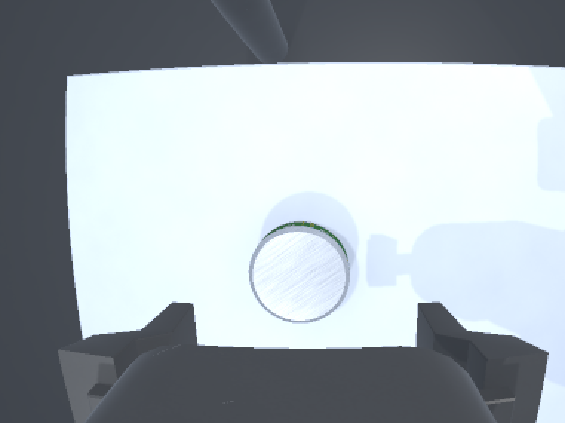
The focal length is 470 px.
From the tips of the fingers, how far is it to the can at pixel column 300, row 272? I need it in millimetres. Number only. 242
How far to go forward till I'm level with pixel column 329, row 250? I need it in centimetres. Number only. 23.6
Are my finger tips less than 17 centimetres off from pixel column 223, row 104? No
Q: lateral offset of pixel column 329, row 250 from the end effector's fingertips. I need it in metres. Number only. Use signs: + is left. -0.010
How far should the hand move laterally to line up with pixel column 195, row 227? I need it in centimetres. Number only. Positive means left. +11.2
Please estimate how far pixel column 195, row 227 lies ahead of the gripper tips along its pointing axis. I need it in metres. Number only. 0.273
